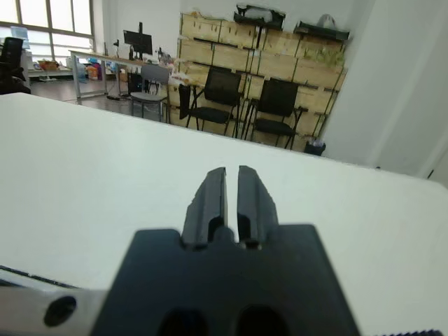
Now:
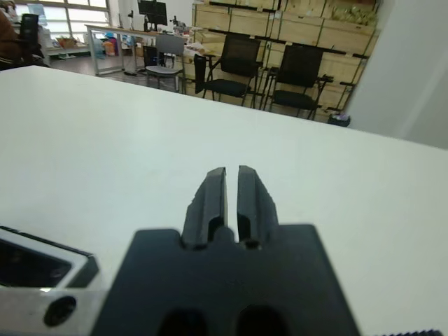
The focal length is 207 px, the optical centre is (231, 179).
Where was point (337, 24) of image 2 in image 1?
[310, 63]
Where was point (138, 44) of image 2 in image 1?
[122, 70]
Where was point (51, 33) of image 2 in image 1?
[33, 56]
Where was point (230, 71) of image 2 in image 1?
[213, 100]
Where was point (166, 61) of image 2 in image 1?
[151, 88]
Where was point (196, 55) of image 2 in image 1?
[181, 85]
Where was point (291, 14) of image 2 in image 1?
[268, 52]
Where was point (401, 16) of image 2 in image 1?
[366, 56]
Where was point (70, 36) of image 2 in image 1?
[52, 60]
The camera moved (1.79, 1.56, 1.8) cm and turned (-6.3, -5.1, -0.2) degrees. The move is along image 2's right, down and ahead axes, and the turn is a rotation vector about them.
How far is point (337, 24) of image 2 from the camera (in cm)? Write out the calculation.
In image 1: (310, 63)
Lens distortion: small
Without the rotation = (310, 63) rotated by (6.3, 5.1, 0.2) degrees = (339, 26)
Parallax in x = 339 - 337 = 2 px, too small to triangulate
Depth by eye ≈ 237.9 cm
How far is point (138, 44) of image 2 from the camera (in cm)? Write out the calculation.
In image 1: (122, 70)
Lens distortion: small
Without the rotation = (122, 70) rotated by (6.3, 5.1, 0.2) degrees = (139, 44)
Parallax in x = 139 - 138 = 1 px, too small to triangulate
Depth by eye ≈ 426.0 cm
